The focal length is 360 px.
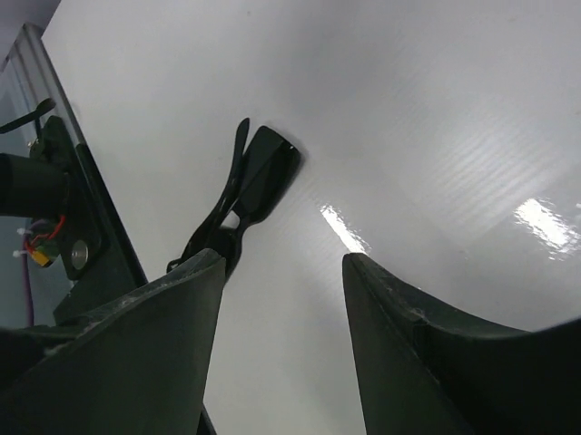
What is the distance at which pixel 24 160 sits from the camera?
34.8cm

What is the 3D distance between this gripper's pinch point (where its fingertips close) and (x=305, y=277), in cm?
8.9

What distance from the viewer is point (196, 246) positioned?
260mm

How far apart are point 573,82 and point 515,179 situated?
0.171 feet

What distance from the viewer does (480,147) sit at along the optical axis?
18.7 cm

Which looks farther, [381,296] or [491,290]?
[491,290]

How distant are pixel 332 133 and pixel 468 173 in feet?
0.284

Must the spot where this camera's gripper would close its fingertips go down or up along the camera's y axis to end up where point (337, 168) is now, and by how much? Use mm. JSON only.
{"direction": "up", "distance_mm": 49}

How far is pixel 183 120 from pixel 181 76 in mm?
43

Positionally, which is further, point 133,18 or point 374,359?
point 133,18

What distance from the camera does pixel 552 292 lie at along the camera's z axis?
0.166m

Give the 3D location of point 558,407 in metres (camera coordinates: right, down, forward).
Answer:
(0.028, 0.020, 0.037)

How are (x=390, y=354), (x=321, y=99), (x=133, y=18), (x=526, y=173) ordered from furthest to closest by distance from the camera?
1. (x=133, y=18)
2. (x=321, y=99)
3. (x=526, y=173)
4. (x=390, y=354)

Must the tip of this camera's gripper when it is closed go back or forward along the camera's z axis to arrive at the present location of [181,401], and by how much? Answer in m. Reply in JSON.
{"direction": "back", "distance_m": 0.055}

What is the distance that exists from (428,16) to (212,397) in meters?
0.294

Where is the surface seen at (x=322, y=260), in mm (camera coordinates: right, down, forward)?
(22, 29, 229)

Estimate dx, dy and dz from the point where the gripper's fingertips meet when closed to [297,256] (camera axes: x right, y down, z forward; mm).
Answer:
(9, 9, 90)

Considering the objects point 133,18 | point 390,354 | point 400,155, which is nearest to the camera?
point 390,354

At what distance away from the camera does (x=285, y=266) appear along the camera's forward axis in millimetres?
243

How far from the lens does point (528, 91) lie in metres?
0.178

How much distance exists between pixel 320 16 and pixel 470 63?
0.109 metres

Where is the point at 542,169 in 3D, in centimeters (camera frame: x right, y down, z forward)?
(12.4, -2.2, 17.2)

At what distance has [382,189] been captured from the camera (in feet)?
0.699

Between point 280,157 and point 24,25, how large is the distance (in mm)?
513

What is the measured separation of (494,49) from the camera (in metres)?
0.188

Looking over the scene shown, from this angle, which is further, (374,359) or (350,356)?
(350,356)

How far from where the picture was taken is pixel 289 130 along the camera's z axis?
9.93 inches
